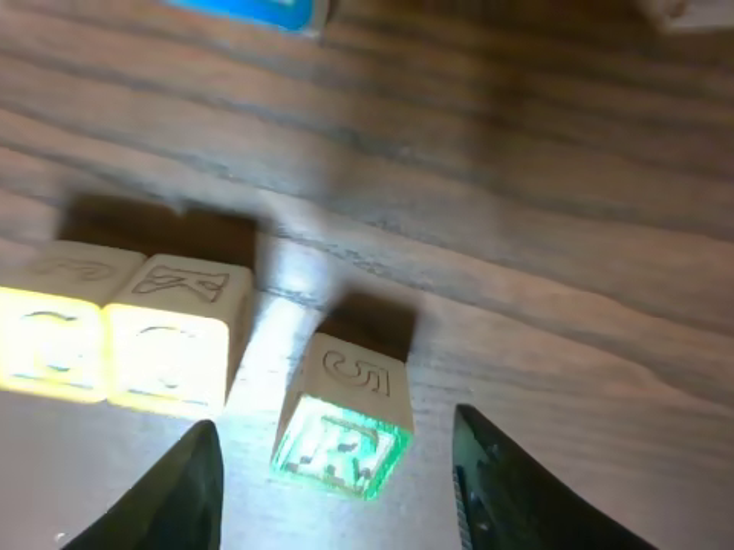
> Pixel (16, 439) vs pixel (483, 291): is the first one farther from the camera? Reply YES or NO.
YES.
> I want to know how far pixel (428, 498) is from pixel (16, 439). Use metres.
0.15
> From where this photo was taken, how far away is pixel (428, 498), in metres?
0.17
> Which is nearer to the camera, would you say: pixel (199, 268) or pixel (71, 327)?
pixel (71, 327)
> In this image, is pixel (57, 23) over 0.07 m away from the camera? Reply YES or NO.
YES.
> How far off is pixel (474, 225) from whoever took this picture, in metres?
0.13
